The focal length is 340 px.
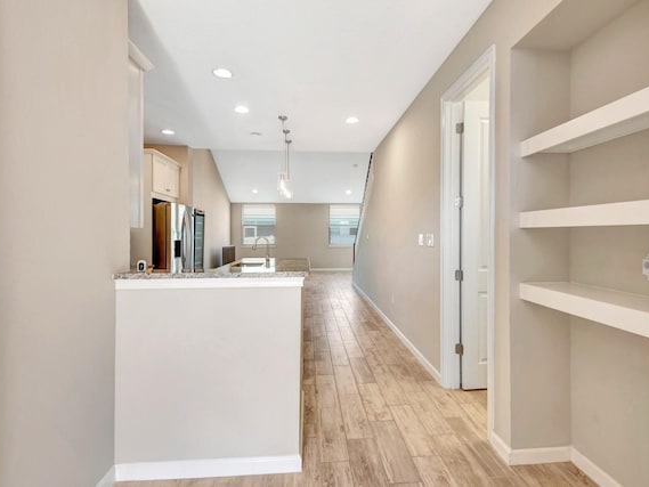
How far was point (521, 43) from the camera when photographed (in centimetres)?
173

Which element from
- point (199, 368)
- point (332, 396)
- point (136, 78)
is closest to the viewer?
point (199, 368)

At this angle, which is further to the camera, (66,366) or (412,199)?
(412,199)

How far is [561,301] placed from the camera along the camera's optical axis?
59.6 inches

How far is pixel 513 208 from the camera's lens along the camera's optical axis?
1.79 m

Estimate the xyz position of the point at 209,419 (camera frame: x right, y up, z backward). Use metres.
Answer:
(-0.60, -0.92, -1.77)

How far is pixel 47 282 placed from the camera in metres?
1.30

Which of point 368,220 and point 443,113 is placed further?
point 368,220

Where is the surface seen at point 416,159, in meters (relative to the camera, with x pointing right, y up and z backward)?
(0.95, 0.87, -3.42)

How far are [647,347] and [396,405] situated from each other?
1.56m

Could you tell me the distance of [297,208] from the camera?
1063 cm

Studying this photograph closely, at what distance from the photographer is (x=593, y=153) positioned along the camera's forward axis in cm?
164

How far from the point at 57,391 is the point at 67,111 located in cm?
113

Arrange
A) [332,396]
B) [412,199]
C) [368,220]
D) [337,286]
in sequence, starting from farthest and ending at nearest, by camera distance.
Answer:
[337,286] → [368,220] → [412,199] → [332,396]

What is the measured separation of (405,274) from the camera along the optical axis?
3.84 m

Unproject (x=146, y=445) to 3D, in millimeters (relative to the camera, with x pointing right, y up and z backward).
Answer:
(-914, -1041, -1751)

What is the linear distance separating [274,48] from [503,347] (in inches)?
99.0

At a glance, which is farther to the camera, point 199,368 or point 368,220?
point 368,220

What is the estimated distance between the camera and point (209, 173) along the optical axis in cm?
736

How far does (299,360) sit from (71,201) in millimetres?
1280

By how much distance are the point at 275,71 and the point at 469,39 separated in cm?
151

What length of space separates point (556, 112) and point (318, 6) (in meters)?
1.49

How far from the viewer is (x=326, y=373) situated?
10.0ft
